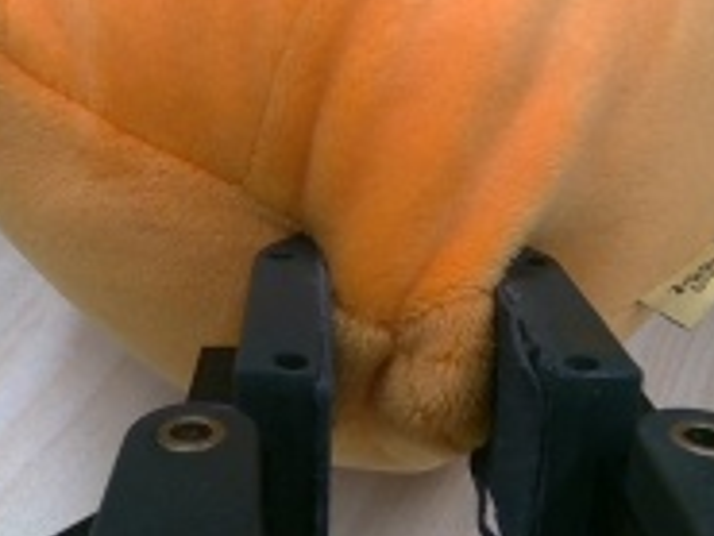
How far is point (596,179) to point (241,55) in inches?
1.8 inches
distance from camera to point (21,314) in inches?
Maybe 6.7 inches.
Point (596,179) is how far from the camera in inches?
Roughly 3.8 inches from the viewpoint.
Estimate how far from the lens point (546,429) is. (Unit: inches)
About 3.0 inches from the camera.
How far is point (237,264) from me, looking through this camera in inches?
Its depth is about 3.9 inches.
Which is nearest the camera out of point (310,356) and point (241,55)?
point (310,356)
